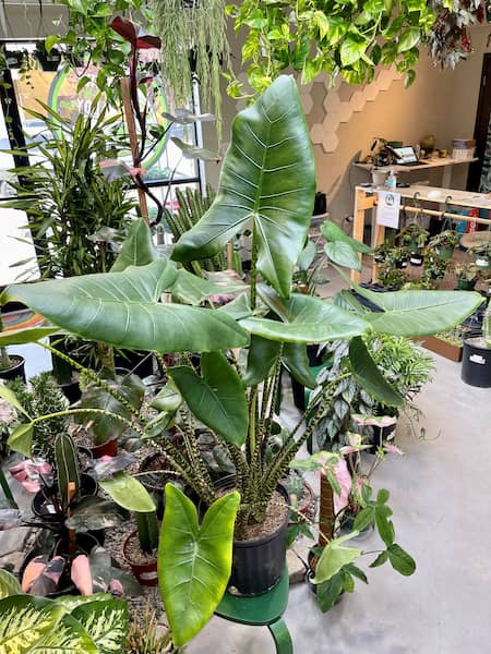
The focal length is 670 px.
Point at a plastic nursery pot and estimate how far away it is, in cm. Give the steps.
Position in the image: (258, 556)
Edge pixels: (254, 595), (278, 484)
Size in the image = √((278 - 254)² + (595 - 484)²) = 114 px
Actual size ≈ 30.3 cm
Depth = focal length × actual size / size in the image = 670 × 30.3 / 114 = 178.1 cm
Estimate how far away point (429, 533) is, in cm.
247.6
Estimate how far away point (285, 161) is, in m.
1.448
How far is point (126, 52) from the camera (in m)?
2.443
